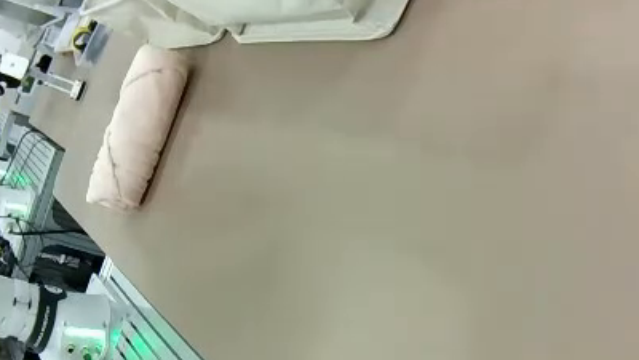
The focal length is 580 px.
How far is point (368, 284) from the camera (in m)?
0.401
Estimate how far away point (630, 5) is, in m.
0.287
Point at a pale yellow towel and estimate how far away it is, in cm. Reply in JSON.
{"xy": [138, 128], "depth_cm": 69.3}
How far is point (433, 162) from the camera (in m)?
0.383
